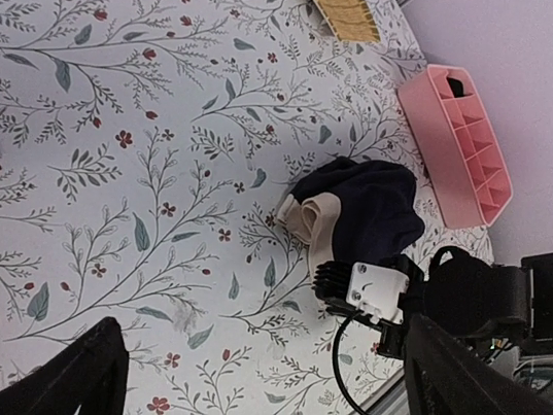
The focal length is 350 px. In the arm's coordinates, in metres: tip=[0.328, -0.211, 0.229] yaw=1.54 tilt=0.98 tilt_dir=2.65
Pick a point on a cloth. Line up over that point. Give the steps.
Cloth: at (348, 209)
Going straight down, the gripper lands at: (121, 306)
Error right in the image ≈ 0.240 m
Error up in the image ≈ 0.114 m
Image right, in the arm's axes = (cos(yaw), sin(yaw)) = (cos(1.54), sin(1.54)) = (0.031, 1.000)
Image up, in the arm's axes = (-sin(yaw), cos(yaw)) = (-1.000, 0.031)
Move = error right · image right + error up · image up = 0.240 · (0.031, 1.000) + 0.114 · (-1.000, 0.031) = (-0.107, 0.244) m
Goal = tip + move = (0.328, -0.211) + (-0.107, 0.244) = (0.221, 0.033) m
Distance to move = √((-0.107)² + 0.244²) = 0.266 m
Lined up already (within 0.02 m)? 0.266 ≥ 0.02, so no
